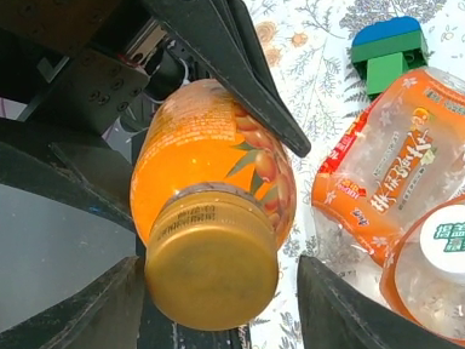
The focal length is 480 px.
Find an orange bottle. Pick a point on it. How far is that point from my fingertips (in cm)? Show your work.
Where the fingertips would meet: pixel (220, 266), depth ≈ 14.9 cm
Orange bottle: pixel (212, 190), depth ≈ 14.7 cm
Forward = object depth - fingertip depth = 14.7 - 14.9 = -0.2 cm
Right of the fingertips ≈ -0.2 cm
Down from the fingertips ≈ -2.4 cm
Distance = sqrt(forward^2 + right^2 + down^2) = sqrt((-0.2)^2 + (-0.2)^2 + (-2.4)^2) = 2.4 cm
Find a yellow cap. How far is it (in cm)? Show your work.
Location: (212, 249)
Edge pixels: (211, 192), (211, 330)
Span in pixels = 330 - 192 = 138 px
Real span ≈ 4.1 cm
Distance from the camera = focal length * real span / span in pixels = 480 * 4.1 / 138 = 14.3 cm
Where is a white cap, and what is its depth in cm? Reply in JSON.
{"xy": [461, 245], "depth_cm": 19.0}
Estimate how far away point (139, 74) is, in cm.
21.9
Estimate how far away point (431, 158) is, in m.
0.350
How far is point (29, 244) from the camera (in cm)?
69.6
